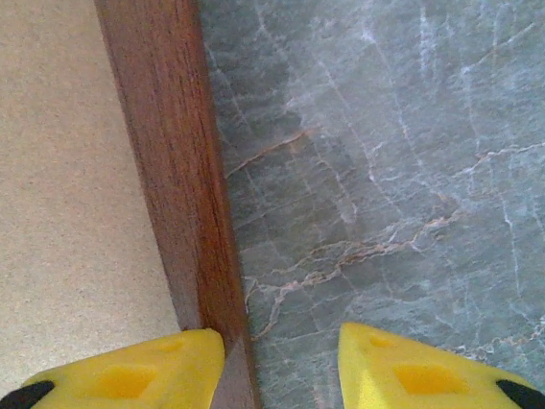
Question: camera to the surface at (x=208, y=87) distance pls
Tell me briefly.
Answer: It's roughly 0.071 m from the lens.

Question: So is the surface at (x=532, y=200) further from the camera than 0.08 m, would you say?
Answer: Yes.

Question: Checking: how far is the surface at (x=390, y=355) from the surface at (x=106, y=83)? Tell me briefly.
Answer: I'd say 0.077 m.

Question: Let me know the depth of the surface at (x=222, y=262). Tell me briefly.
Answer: The surface at (x=222, y=262) sits about 0.083 m away.

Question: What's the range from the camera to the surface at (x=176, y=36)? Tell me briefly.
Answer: Looks like 0.063 m.

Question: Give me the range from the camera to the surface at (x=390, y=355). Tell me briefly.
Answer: It's 0.073 m away.

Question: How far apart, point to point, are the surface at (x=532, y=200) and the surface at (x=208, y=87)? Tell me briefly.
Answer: Approximately 0.089 m.

